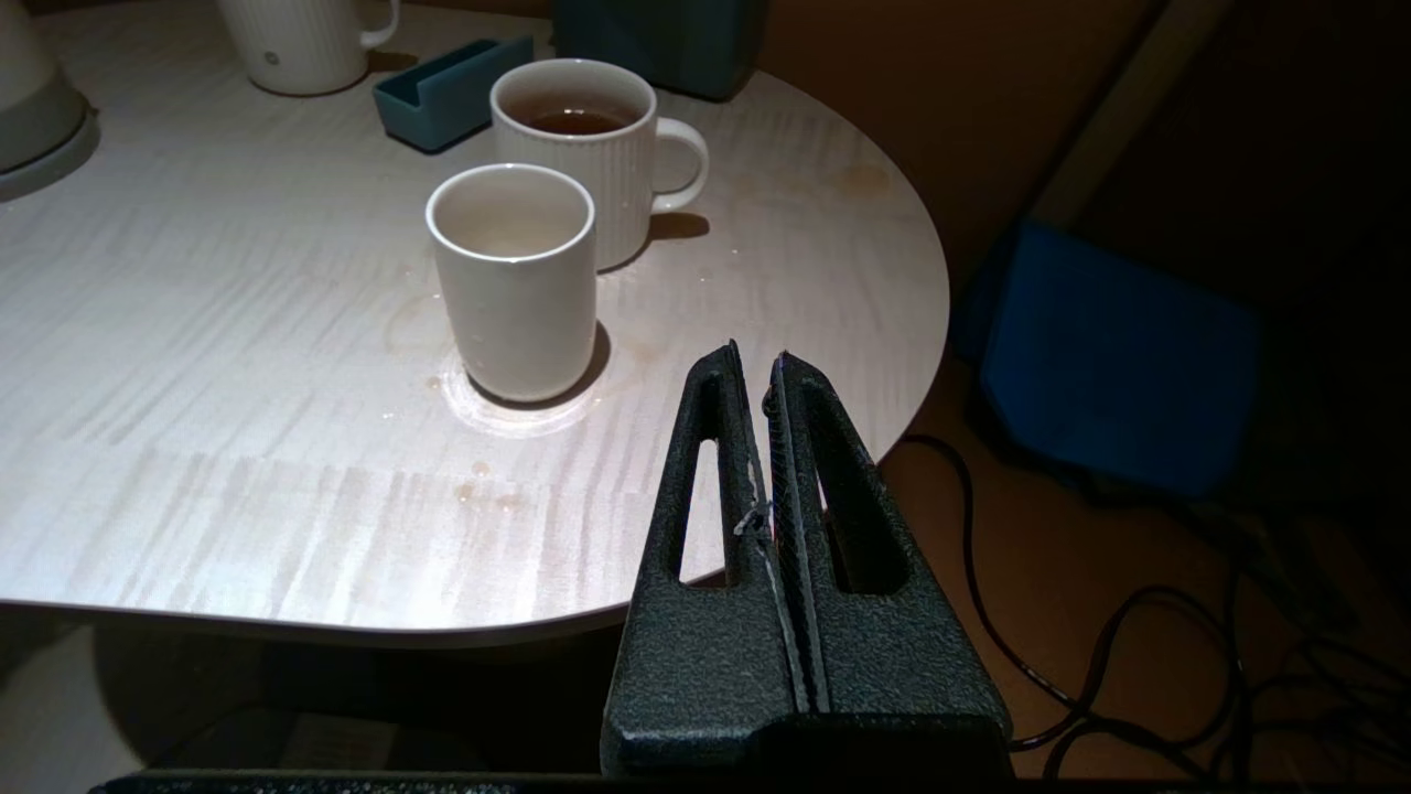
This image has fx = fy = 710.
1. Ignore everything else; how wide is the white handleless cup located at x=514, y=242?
Around 0.069m.
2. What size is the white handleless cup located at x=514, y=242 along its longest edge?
Around 0.116m.
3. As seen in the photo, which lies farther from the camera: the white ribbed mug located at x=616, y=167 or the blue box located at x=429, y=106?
The blue box.
